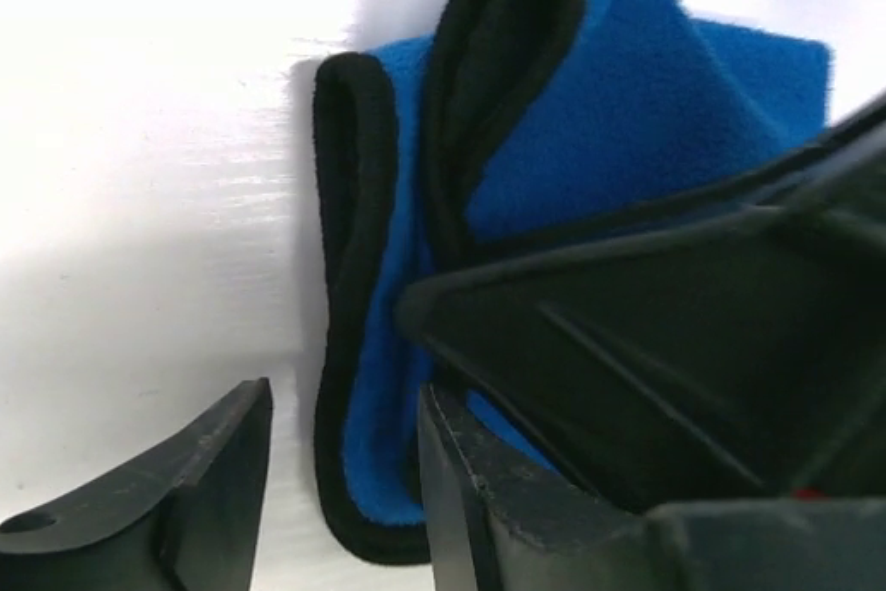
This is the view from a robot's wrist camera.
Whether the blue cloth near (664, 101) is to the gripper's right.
yes
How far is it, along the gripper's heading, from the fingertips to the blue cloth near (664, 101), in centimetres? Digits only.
5.9
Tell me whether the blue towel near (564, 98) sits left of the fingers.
no
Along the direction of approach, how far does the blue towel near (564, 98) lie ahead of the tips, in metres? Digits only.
0.057
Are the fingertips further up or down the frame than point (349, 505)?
up
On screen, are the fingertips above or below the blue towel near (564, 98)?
below
